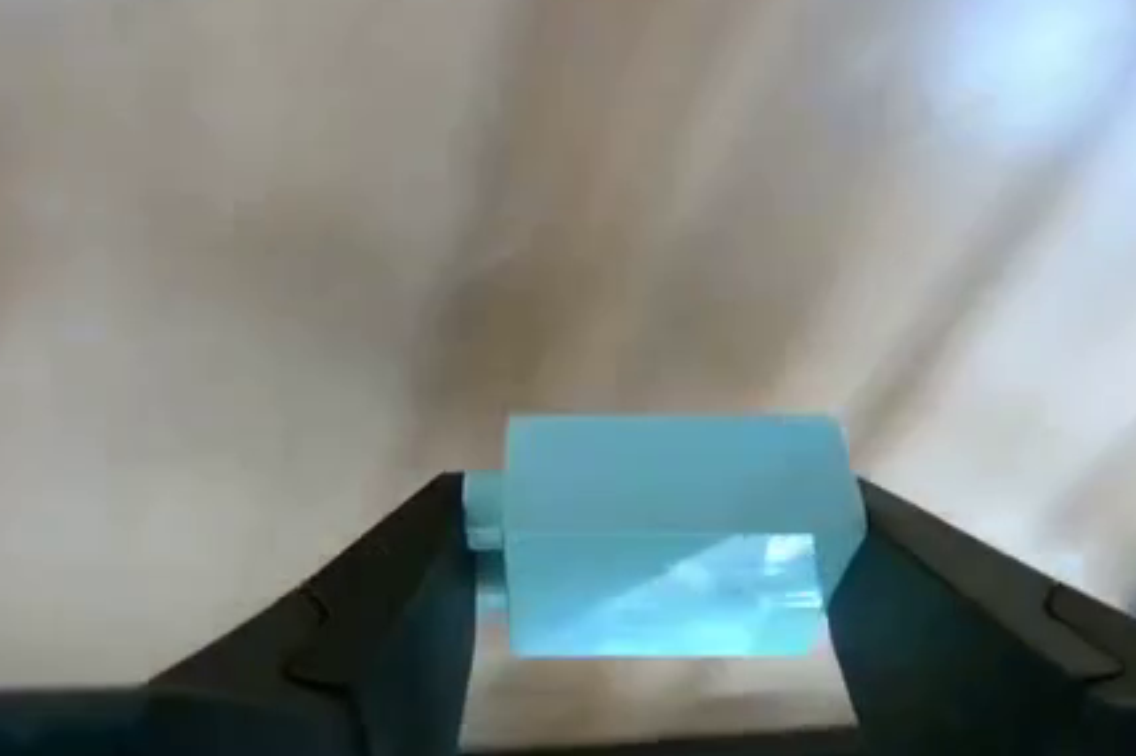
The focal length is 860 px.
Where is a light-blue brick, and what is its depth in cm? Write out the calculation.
Position in the image: (659, 534)
Edges: (505, 538), (861, 538)
Size in pixels = 861 - 505 = 356 px
Actual size ~ 3.6 cm
Distance = focal length * actual size / size in pixels = 860 * 3.6 / 356 = 8.7 cm
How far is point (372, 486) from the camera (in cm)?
12.2
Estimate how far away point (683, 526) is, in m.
0.086
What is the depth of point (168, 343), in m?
0.099
